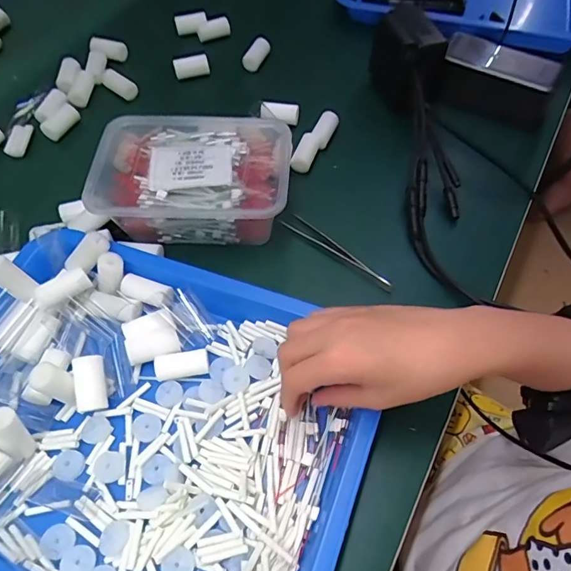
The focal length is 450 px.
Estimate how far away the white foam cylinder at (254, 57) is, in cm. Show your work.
Opposite edges: (267, 40), (245, 70)
True size ≈ 4.5 cm
Size in pixels = sqrt((267 - 245)^2 + (70 - 40)^2) = 37 px
Depth = focal length * true size / size in pixels = 450 * 4.5 / 37 = 54.7 cm
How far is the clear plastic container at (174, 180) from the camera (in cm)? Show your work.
Opposite edges: (85, 179), (288, 185)
True size ≈ 19.1 cm
Size in pixels = sqrt((288 - 85)^2 + (185 - 179)^2) = 203 px
Depth = focal length * true size / size in pixels = 450 * 19.1 / 203 = 42.3 cm
